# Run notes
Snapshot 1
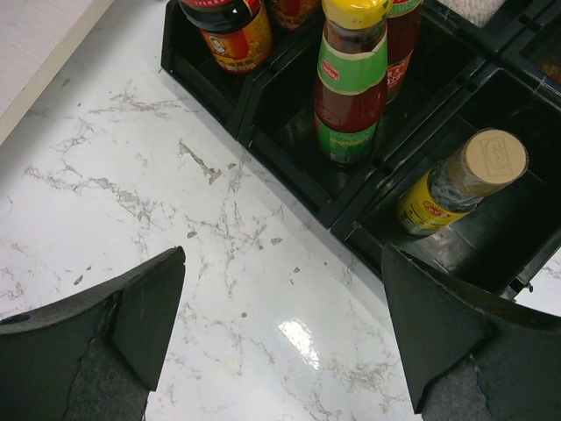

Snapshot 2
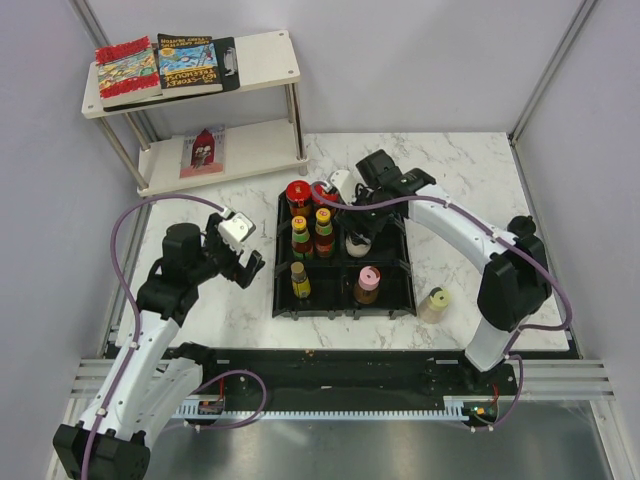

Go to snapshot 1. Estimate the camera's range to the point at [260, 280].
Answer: 12.7 inches
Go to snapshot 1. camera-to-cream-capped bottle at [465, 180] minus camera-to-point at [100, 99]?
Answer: -8.5 inches
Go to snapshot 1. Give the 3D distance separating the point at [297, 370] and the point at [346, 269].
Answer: 3.9 inches
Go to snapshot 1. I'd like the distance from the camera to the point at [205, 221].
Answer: 13.5 inches
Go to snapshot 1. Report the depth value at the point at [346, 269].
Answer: 12.3 inches
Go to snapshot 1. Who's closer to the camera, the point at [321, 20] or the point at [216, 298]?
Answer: the point at [321, 20]
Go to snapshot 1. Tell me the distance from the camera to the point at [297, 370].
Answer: 11.9 inches
